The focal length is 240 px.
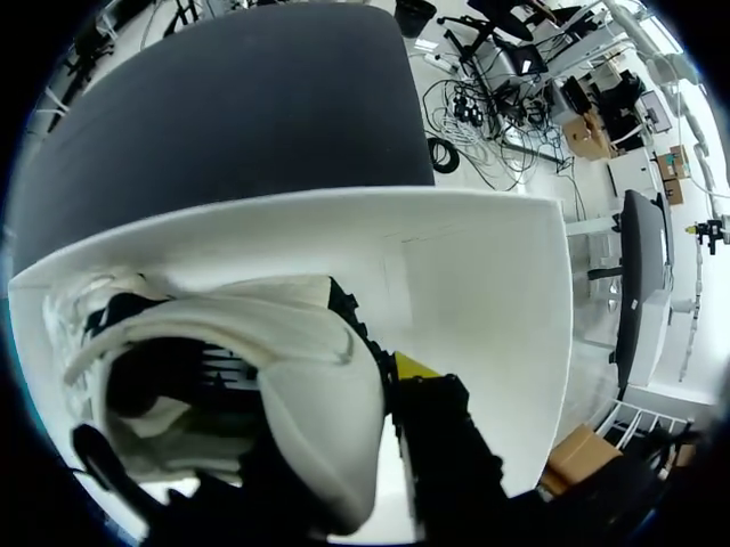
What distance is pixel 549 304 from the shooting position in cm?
6.9

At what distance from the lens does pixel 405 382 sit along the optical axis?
0.079m

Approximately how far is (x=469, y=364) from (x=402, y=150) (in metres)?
0.181

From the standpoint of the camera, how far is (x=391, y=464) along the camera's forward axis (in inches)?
7.44

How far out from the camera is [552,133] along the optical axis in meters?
1.152

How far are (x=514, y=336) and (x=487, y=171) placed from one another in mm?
1303

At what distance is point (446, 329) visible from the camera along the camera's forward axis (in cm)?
14.3

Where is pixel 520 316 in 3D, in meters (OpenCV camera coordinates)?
(0.062, 0.020, 0.084)

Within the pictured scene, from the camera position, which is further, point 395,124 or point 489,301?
point 395,124

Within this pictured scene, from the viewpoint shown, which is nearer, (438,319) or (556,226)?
(556,226)

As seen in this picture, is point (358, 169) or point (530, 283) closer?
point (530, 283)

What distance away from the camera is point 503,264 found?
0.296 feet

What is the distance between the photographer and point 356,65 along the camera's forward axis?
0.191 m

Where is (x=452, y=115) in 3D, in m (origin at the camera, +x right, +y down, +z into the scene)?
(0.448, -0.833, 1.061)

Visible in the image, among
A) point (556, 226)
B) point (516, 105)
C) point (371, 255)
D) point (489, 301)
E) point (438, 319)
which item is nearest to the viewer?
point (556, 226)

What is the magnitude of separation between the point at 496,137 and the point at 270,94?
54.58 inches

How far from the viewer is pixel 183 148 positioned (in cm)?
15.6

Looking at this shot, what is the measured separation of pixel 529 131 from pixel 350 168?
1.551 metres

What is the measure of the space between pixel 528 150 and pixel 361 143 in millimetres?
1473

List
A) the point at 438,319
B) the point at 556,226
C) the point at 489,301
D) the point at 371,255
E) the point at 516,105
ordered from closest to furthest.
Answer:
the point at 556,226 < the point at 489,301 < the point at 438,319 < the point at 371,255 < the point at 516,105

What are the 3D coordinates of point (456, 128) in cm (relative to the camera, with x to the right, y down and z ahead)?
(46.5, -75.3, 107.0)

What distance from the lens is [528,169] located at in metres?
1.177

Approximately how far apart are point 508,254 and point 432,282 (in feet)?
0.232
